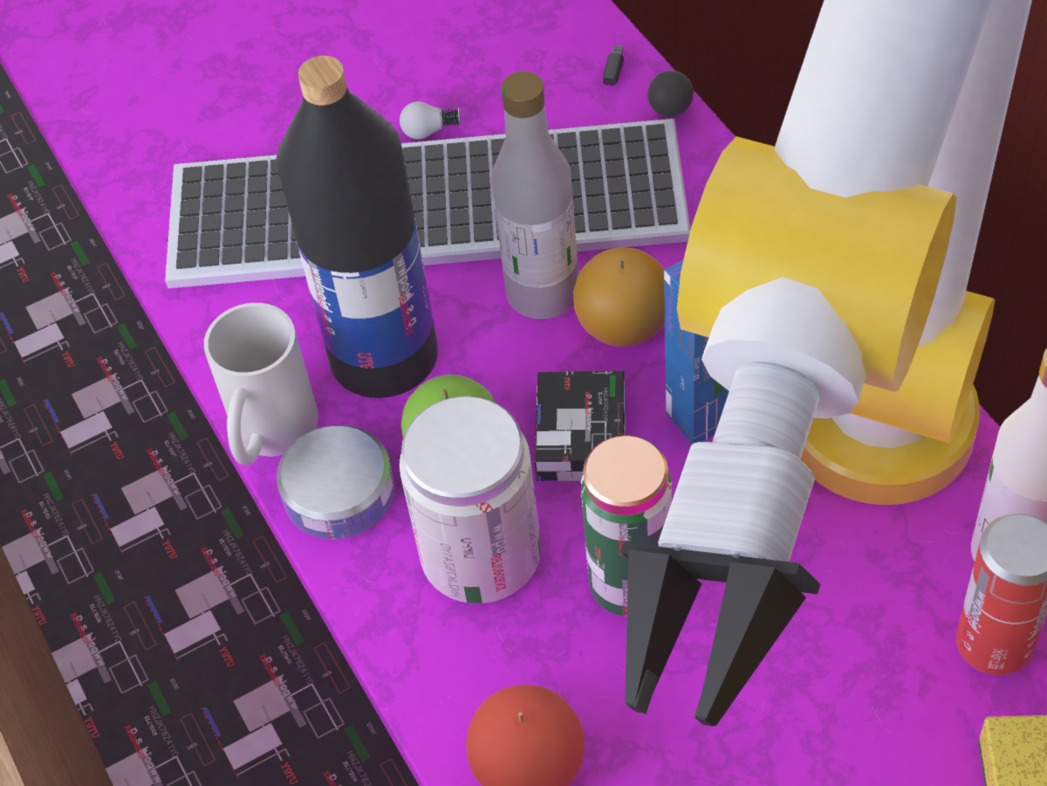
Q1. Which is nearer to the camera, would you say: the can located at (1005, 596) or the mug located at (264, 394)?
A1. The can.

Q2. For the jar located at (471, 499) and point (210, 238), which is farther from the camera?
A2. Point (210, 238).

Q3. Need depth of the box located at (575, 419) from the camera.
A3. 4.5 feet.

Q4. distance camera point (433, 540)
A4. 4.1 feet.

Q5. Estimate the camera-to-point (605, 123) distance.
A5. 5.2 feet.

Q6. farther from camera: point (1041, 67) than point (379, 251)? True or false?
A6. True.

